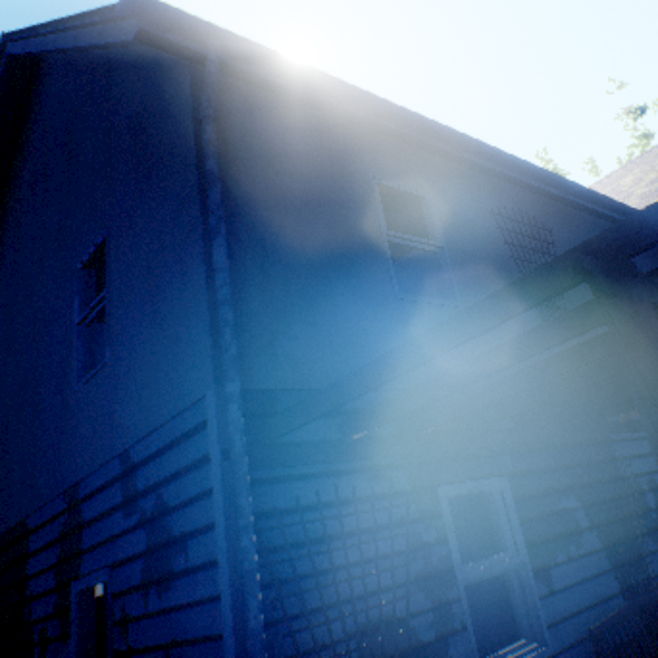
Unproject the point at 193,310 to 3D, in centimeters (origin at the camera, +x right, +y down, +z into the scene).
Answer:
(-108, -17, 534)

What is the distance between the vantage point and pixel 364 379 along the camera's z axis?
393 cm

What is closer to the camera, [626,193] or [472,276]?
[472,276]

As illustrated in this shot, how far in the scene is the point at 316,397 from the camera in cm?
433

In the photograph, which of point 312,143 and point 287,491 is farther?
point 312,143

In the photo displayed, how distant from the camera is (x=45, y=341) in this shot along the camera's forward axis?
346 inches

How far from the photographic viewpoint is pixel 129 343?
639 centimetres

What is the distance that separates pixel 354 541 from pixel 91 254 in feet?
15.3

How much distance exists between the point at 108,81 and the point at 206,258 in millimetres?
4085

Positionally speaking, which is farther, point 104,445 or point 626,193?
point 626,193

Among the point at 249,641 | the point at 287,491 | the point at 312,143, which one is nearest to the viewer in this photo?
the point at 249,641

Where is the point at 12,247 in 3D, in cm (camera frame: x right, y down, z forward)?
(-513, -142, 1112)

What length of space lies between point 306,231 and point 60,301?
3977 millimetres

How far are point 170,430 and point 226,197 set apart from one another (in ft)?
6.67

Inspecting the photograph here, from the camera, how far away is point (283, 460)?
494cm

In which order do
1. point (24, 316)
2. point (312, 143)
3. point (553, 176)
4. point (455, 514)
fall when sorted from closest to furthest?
1. point (455, 514)
2. point (312, 143)
3. point (553, 176)
4. point (24, 316)

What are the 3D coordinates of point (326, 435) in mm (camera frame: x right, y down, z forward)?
(4, 866, 5309)

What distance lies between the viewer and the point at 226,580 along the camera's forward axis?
4.47 metres

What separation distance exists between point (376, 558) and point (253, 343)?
1.98 m

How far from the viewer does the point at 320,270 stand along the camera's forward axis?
5973 mm

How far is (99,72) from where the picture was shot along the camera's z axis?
27.5ft

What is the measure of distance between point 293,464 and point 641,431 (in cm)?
585

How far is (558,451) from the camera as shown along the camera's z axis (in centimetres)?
709
